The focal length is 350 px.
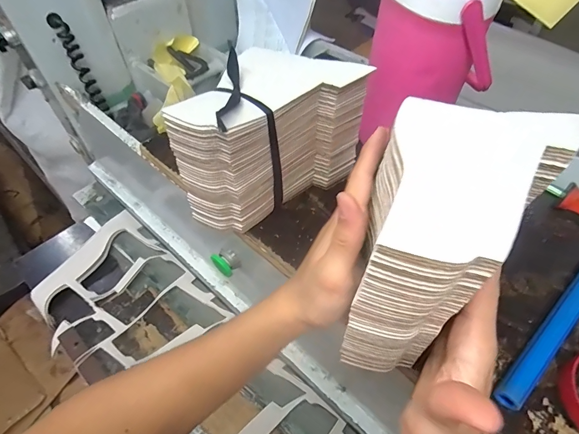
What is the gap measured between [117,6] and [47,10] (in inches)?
4.71

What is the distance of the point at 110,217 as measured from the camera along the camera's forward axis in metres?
0.824

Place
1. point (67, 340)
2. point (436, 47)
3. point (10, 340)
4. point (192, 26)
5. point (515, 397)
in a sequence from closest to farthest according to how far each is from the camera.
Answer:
1. point (515, 397)
2. point (436, 47)
3. point (67, 340)
4. point (192, 26)
5. point (10, 340)

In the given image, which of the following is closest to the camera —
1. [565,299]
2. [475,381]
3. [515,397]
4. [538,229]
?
[475,381]

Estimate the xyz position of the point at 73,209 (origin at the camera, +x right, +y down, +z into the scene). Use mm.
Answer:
(-813, -28, 1316)

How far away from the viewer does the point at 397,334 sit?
0.238 meters

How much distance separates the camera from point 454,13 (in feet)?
1.107

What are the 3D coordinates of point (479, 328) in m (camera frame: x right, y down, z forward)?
(0.119, 0.070, 0.219)

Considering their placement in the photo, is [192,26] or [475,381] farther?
[192,26]

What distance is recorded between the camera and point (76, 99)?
0.650 metres

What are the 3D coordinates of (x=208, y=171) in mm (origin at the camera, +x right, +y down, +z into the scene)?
(-77, -44, 334)

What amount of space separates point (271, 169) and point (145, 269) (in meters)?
0.491

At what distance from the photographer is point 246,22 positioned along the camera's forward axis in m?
0.782

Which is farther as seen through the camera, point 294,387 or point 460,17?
point 294,387

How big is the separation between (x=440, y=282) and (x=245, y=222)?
9.39 inches

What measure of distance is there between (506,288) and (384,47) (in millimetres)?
299

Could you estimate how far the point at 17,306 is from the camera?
1865mm

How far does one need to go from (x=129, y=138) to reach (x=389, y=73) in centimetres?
38.4

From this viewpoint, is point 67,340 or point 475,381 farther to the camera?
point 67,340

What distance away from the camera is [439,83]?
38.5cm

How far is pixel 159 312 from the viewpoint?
67.7 cm

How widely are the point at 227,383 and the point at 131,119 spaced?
579 millimetres

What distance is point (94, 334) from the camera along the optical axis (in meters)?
0.651
